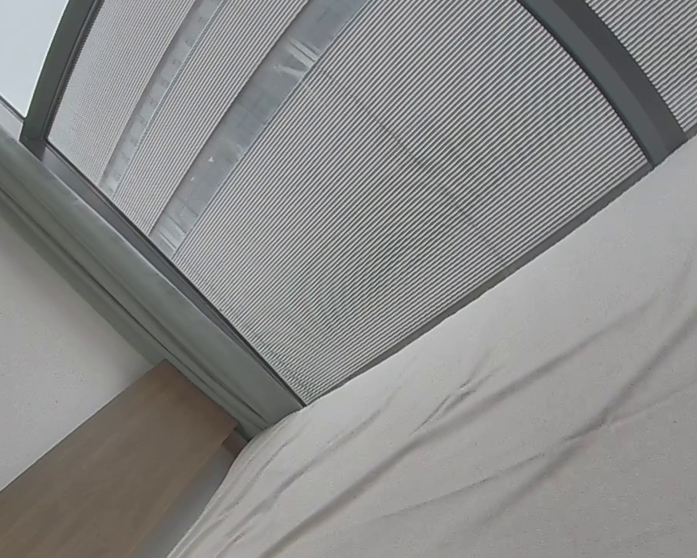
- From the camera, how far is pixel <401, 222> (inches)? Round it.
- around 48 inches
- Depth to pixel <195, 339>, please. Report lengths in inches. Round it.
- around 51 inches
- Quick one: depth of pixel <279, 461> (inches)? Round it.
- around 39 inches
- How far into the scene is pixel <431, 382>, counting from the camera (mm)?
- around 805 millimeters
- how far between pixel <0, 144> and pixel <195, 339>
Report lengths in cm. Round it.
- around 115 centimeters
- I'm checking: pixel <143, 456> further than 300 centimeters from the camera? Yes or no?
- no
